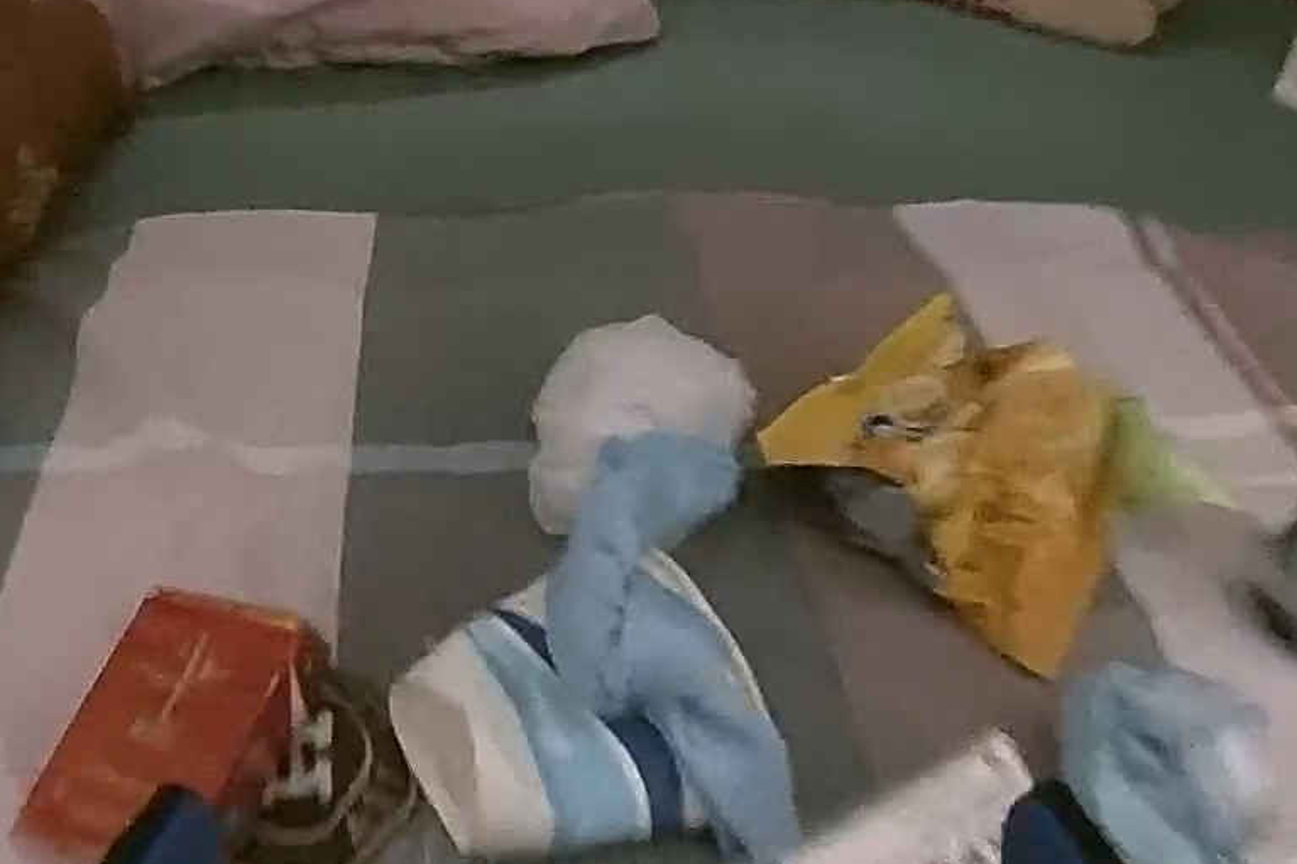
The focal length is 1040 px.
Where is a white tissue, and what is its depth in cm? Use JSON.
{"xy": [645, 374], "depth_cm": 32.6}
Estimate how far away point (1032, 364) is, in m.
0.33
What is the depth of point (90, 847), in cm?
23.0
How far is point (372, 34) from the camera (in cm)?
63.6
